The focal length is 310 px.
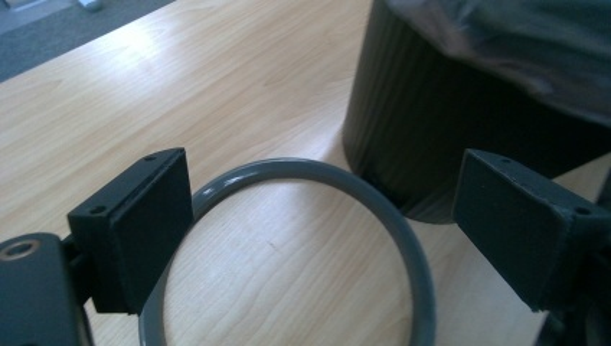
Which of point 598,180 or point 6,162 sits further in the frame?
point 598,180

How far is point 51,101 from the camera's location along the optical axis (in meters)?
0.360

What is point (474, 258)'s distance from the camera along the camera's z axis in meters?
0.316

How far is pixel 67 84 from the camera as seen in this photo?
0.374m

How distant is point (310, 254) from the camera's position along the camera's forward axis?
11.97 inches

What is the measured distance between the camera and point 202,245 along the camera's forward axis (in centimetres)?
29.9

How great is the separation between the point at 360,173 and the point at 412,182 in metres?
0.071

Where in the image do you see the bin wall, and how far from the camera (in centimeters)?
[417, 136], 23.1 centimeters

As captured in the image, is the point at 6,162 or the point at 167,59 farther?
the point at 167,59

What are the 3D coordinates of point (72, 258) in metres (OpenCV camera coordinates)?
(-0.047, 0.017, 0.063)

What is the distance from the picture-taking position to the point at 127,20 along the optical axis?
134.5cm

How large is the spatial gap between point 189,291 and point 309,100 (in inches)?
10.02

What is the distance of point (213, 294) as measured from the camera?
0.916ft

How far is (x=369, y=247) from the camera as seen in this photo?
0.313 metres

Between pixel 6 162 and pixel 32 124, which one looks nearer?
pixel 6 162

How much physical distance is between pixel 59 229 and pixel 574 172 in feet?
1.862

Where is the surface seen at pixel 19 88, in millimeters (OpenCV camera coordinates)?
(-336, -99, 365)

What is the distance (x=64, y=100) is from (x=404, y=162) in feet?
1.270
